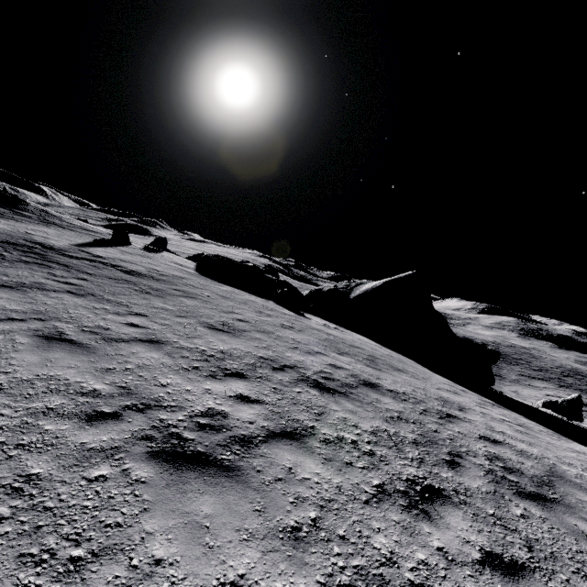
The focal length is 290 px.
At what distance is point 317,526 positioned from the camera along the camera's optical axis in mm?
3225

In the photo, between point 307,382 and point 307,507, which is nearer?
point 307,507

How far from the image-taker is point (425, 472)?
190 inches

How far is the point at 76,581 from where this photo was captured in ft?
7.21

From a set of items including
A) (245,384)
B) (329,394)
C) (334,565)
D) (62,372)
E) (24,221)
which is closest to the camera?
(334,565)

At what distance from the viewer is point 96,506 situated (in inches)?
110

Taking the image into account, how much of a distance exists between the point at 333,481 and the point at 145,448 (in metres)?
2.50

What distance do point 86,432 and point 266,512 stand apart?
2425mm

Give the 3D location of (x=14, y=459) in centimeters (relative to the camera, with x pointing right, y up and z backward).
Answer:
(-290, -173, -304)

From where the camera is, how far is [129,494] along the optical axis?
3002mm

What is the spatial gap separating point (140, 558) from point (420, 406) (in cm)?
713

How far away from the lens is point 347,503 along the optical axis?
12.0 feet

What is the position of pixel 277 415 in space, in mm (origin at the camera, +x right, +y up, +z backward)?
(-291, -2203, -5320)

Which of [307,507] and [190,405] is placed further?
[190,405]

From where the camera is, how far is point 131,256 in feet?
63.2

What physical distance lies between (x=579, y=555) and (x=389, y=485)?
254cm

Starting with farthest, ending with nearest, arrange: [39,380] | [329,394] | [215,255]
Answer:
[215,255]
[329,394]
[39,380]

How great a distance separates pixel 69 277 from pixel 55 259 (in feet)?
11.2

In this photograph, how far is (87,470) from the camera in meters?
3.14

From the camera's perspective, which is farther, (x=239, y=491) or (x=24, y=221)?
(x=24, y=221)

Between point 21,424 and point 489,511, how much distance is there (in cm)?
639

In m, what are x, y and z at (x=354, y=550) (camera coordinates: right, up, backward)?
(0.63, -2.67, -3.05)

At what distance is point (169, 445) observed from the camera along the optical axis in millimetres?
3826
